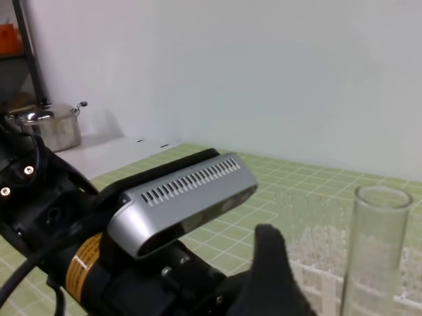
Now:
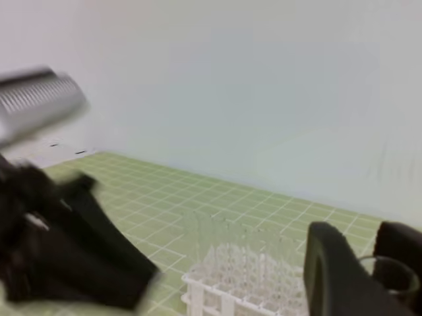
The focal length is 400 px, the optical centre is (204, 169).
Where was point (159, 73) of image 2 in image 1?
[236, 60]
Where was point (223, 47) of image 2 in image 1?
[301, 26]
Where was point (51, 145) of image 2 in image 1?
[138, 141]
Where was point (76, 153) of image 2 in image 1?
[161, 147]
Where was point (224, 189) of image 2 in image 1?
[310, 172]
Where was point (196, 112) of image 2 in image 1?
[276, 96]
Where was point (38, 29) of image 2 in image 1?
[119, 32]
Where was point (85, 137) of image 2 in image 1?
[168, 131]
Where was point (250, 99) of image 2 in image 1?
[333, 76]
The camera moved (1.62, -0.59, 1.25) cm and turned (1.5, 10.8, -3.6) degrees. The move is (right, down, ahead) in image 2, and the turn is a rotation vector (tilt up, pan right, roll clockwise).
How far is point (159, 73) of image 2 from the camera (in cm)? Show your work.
In image 1: (236, 60)
Lens distortion: small
Without the rotation = (236, 60) rotated by (-1.5, -10.8, 3.6) degrees = (167, 71)
Parallax in x = 167 - 159 = 8 px, too small to triangulate
Estimated depth ≈ 97.5 cm
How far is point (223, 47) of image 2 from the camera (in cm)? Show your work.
In image 1: (301, 26)
Lens distortion: small
Without the rotation = (301, 26) rotated by (-1.5, -10.8, 3.6) degrees = (231, 45)
Parallax in x = 231 - 223 = 8 px, too small to triangulate
Estimated depth ≈ 86.0 cm
